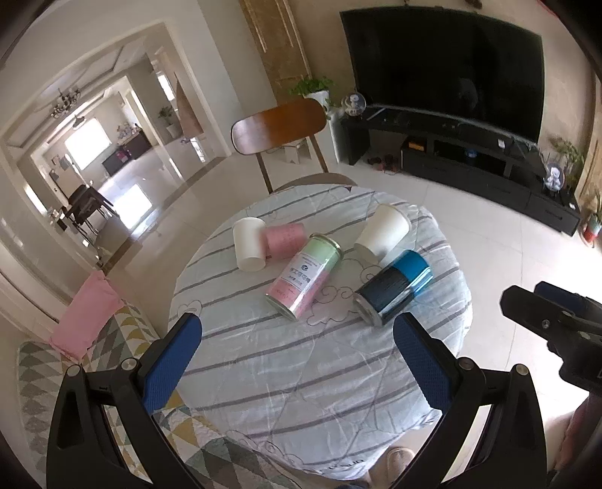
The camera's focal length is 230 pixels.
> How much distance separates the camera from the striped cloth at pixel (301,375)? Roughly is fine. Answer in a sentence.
The striped cloth at pixel (301,375) appears at a camera distance of 12 inches.
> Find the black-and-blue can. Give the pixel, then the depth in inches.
(393,292), 11 inches
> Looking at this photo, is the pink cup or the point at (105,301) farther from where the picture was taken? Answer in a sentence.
Between the pink cup and the point at (105,301), the one lying at greater depth is the point at (105,301).
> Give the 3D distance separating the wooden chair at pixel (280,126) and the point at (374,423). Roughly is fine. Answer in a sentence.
The vector from the wooden chair at pixel (280,126) to the point at (374,423) has a length of 42 inches.
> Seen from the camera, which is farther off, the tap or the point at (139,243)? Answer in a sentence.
I can't find the tap in this picture.
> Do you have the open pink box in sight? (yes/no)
no
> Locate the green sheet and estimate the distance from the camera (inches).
The camera can't see the green sheet from here.
